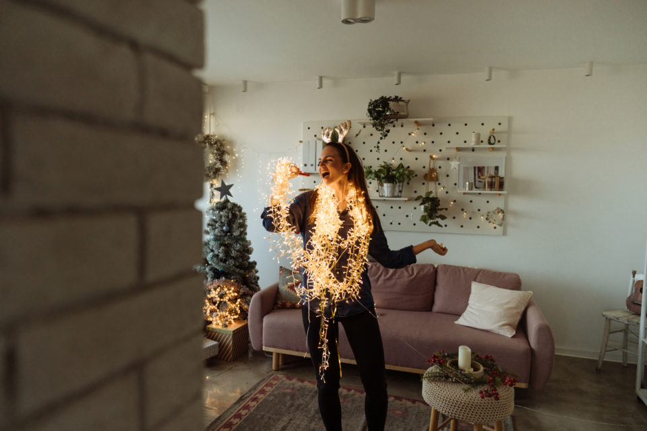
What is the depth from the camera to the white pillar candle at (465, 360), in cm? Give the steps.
Edge pixels: (464, 345), (465, 371)
Real size across the line of sight ≈ 14.4 cm
Size in pixels = √((465 − 464)² + (371 − 345)²) = 26 px
Focal length ≈ 410 px
Depth = focal length × real size ÷ size in pixels = 410 × 14.4 ÷ 26 = 227.1 cm
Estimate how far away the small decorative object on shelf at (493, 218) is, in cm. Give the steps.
Edge pixels: (484, 216), (505, 216)
Real size across the line of sight ≈ 20.6 cm
Size in pixels = 505 − 484 = 21 px
Depth = focal length × real size ÷ size in pixels = 410 × 20.6 ÷ 21 = 402.2 cm
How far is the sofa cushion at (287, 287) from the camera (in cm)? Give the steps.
Edge pixels: (287, 268), (286, 308)
Real size across the line of sight ≈ 37.1 cm
Size in pixels = √((287 − 286)² + (308 − 268)²) = 40 px
Depth = focal length × real size ÷ size in pixels = 410 × 37.1 ÷ 40 = 380.3 cm
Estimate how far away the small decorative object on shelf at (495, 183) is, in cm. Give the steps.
Edge pixels: (484, 182), (504, 182)
Real size across the line of sight ≈ 19.0 cm
Size in pixels = 504 − 484 = 20 px
Depth = focal length × real size ÷ size in pixels = 410 × 19.0 ÷ 20 = 389.5 cm
